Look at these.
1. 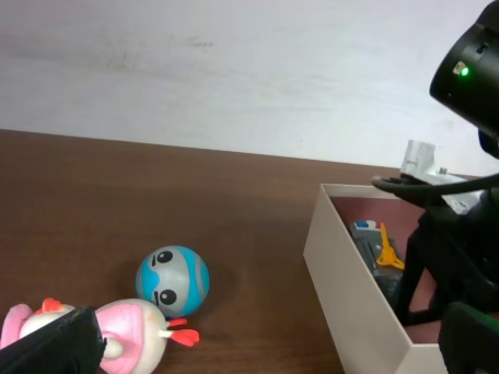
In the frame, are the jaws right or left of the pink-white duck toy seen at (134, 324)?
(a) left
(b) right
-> b
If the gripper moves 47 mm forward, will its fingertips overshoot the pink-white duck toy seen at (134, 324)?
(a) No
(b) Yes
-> a
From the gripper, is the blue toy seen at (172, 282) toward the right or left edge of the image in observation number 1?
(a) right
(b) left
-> b
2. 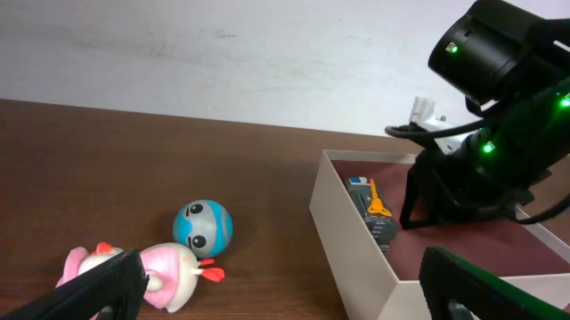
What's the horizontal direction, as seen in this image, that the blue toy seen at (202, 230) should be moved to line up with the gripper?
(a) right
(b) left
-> a
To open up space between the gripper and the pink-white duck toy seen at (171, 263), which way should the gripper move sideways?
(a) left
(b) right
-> b
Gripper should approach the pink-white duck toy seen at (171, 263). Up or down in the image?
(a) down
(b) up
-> a
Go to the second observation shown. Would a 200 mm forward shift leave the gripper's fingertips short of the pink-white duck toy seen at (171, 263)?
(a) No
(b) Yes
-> a
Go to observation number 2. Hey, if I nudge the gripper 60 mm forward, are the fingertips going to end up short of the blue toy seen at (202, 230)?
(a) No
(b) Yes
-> b
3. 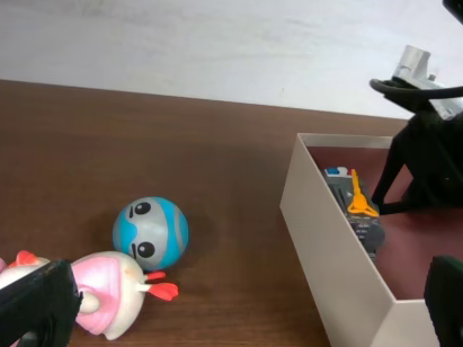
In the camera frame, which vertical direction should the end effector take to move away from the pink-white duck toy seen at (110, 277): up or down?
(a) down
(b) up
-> b
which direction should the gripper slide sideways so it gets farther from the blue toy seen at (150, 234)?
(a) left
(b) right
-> b
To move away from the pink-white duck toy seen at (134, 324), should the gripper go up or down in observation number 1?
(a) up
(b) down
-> a
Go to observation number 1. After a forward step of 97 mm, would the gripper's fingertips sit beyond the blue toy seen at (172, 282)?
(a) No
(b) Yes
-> a
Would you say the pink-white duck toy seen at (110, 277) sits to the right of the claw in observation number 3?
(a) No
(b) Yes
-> a
